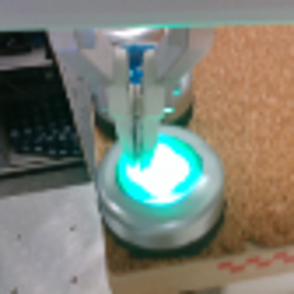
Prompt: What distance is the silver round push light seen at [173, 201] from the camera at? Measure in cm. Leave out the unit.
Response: 18.0

